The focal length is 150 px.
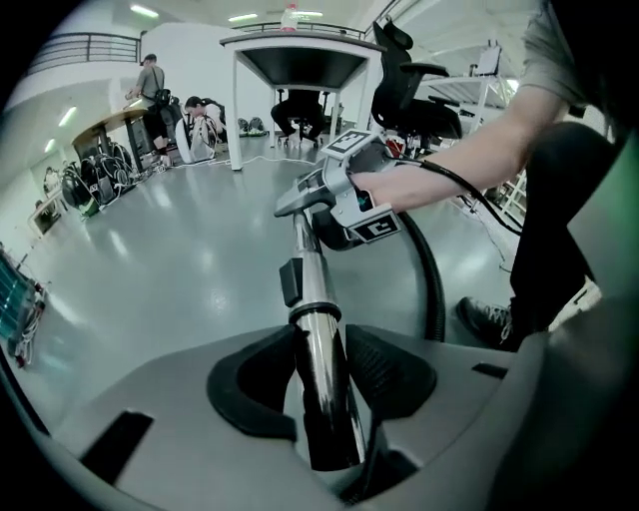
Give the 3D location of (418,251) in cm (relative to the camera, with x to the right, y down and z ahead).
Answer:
(30.4, -0.4, 41.8)

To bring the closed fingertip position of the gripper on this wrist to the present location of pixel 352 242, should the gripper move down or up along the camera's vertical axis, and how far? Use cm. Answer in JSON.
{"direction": "up", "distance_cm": 6.9}

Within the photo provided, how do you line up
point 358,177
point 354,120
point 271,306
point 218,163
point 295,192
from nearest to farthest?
point 358,177
point 295,192
point 271,306
point 218,163
point 354,120

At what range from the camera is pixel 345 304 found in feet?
0.963

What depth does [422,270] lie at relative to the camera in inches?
14.72

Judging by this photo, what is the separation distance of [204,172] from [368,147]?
1127 mm

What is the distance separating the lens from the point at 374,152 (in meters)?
0.187

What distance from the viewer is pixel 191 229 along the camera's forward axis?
399 millimetres

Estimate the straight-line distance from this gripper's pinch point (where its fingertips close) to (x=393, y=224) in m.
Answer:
0.131

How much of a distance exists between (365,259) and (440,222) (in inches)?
21.53

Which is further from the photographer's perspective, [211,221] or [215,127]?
[215,127]

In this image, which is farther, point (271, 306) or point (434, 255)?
point (434, 255)

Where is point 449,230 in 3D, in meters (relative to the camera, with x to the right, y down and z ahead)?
(0.604, -0.104, 0.575)

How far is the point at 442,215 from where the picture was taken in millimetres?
680

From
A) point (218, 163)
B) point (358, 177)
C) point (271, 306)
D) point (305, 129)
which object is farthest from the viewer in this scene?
point (305, 129)

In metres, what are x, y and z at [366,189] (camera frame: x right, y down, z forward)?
(0.058, -0.078, 0.175)

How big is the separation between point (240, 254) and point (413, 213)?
722 millimetres

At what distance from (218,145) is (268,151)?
2.013 feet

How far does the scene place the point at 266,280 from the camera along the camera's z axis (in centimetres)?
31.0

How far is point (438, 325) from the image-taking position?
25.0 centimetres

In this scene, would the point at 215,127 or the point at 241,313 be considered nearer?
the point at 241,313

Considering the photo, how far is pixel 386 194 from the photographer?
17.0 centimetres

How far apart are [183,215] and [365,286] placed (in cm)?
67.1

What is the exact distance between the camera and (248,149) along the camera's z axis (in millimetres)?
1405

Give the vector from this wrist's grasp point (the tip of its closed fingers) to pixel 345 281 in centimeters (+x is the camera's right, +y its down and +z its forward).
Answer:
(5.0, 1.3, 22.1)

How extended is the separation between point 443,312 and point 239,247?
1.710ft

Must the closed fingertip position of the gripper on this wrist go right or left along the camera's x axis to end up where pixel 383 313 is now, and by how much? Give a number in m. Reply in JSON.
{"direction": "right", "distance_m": 0.123}
